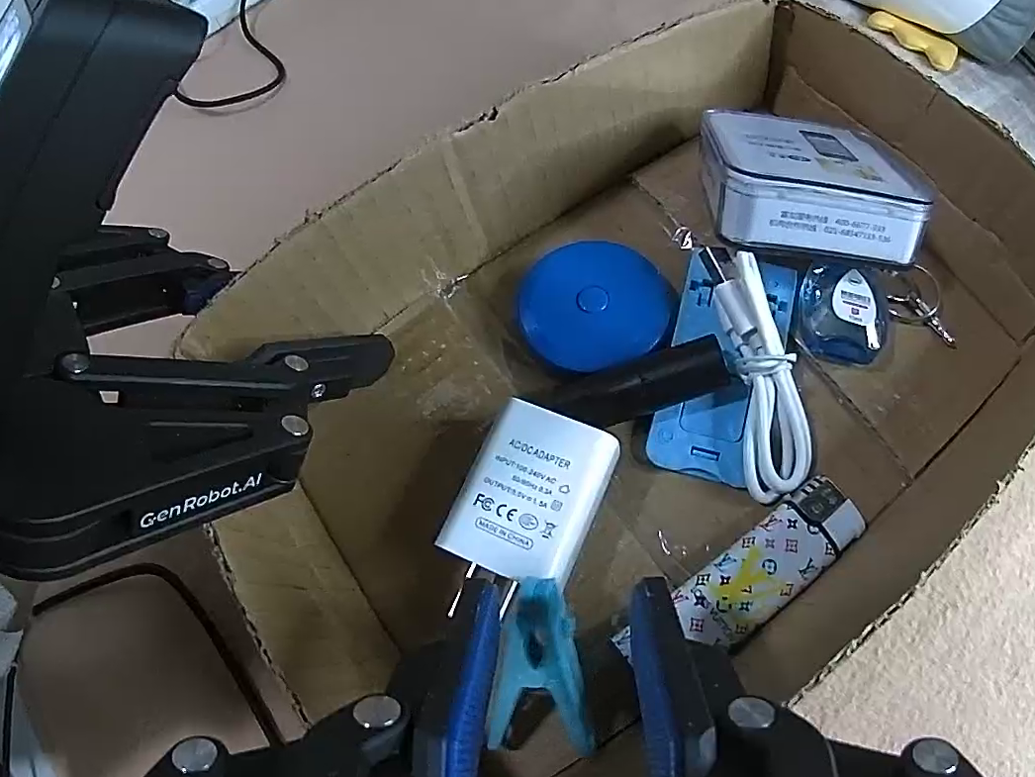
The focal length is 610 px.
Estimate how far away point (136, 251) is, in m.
0.156
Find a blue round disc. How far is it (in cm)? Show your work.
Location: (596, 304)
Edge pixels: (520, 327), (666, 281)
Span in pixels = √((666 - 520)² + (327 - 281)²) = 153 px
True span ≈ 5.0 cm
Depth = focal length · true span / span in pixels = 610 · 5.0 / 153 = 19.9 cm
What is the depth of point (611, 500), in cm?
18.4
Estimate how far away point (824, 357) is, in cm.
18.6
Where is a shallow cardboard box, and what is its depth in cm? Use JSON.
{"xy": [342, 581], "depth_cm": 17.8}
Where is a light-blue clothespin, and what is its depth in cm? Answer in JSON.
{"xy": [540, 630], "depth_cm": 14.7}
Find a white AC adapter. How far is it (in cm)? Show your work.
Location: (535, 487)
Edge pixels: (472, 469), (592, 520)
Span in pixels = √((592 - 472)² + (520 - 469)²) = 130 px
True span ≈ 3.5 cm
Depth = focal length · true span / span in pixels = 610 · 3.5 / 130 = 16.4 cm
